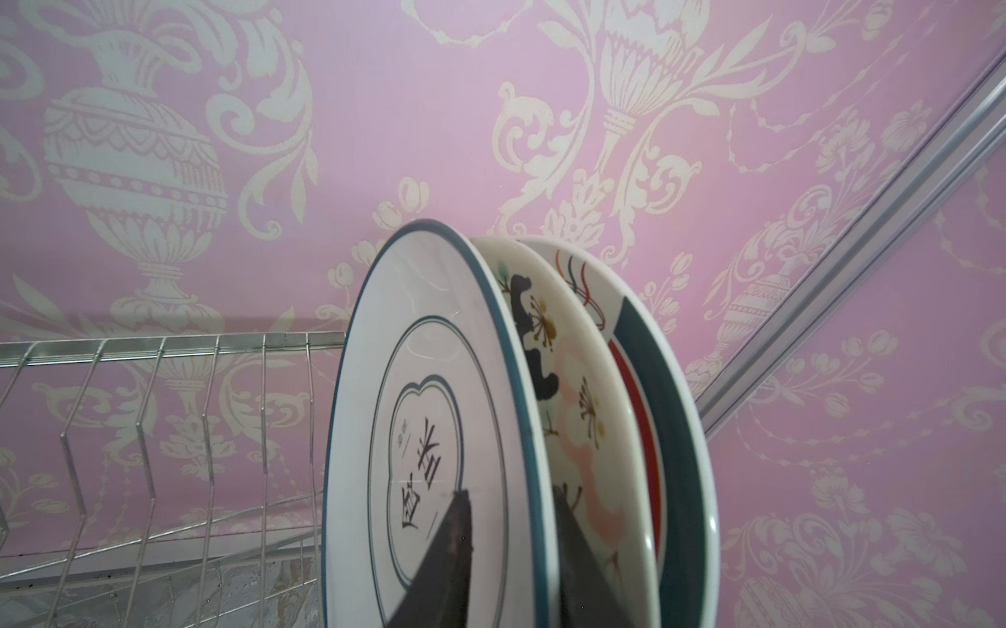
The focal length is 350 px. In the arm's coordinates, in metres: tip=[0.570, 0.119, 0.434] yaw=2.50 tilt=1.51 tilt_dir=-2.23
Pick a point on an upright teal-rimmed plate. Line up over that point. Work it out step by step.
Upright teal-rimmed plate: at (425, 381)
Going straight down, the gripper lands at: (501, 507)
Error right in the picture ≈ -0.028 m
Error up in the picture ≈ 0.069 m
Picture right, in the arm's axes = (cos(yaw), sin(yaw)) = (cos(2.50), sin(2.50)) = (-0.801, 0.598)
Picture up, in the arm's axes = (-sin(yaw), cos(yaw)) = (-0.598, -0.801)
Move = error right × picture right + error up × picture up = -0.028 × (-0.801, 0.598) + 0.069 × (-0.598, -0.801) = (-0.019, -0.072) m
Goal = tip + move = (0.570, 0.119) + (-0.019, -0.072) = (0.551, 0.047) m
Length of the move = √((-0.019)² + (-0.072)²) = 0.074 m
Lined up before moving (within 0.02 m)? 0.074 ≥ 0.02, so no
